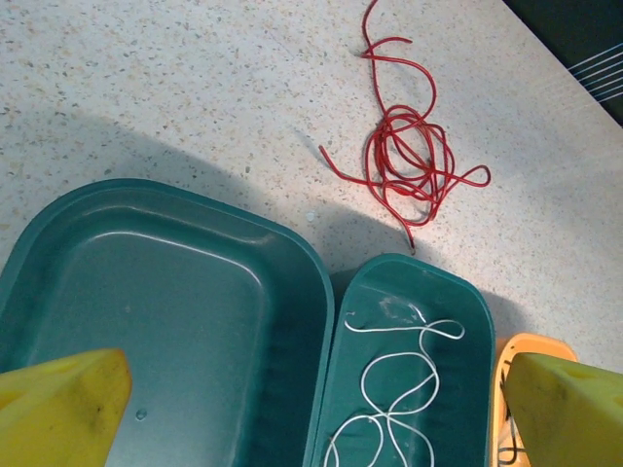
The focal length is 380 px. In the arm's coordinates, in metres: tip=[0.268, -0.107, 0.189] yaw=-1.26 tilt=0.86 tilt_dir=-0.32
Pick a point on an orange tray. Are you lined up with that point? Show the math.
Orange tray: at (522, 342)
Going straight down, the gripper lands at: (159, 329)
Gap right in the image ≈ 0.299 m
Gap up in the image ≈ -0.017 m
Image right, in the arm's axes = (cos(yaw), sin(yaw)) = (cos(-1.26), sin(-1.26)) = (0.306, -0.952)
Image up, in the arm's axes = (-sin(yaw), cos(yaw)) = (0.952, 0.306)
Move = gap right × image right + gap up × image up = 0.299 × (0.306, -0.952) + (-0.017) × (0.952, 0.306) = (0.075, -0.290) m
Goal = tip + move = (0.268, -0.107) + (0.075, -0.290) = (0.343, -0.397) m
Length of the move = √(0.075² + (-0.290)²) = 0.300 m
Lined up (within 0.02 m)? 0.300 ≥ 0.02, so no
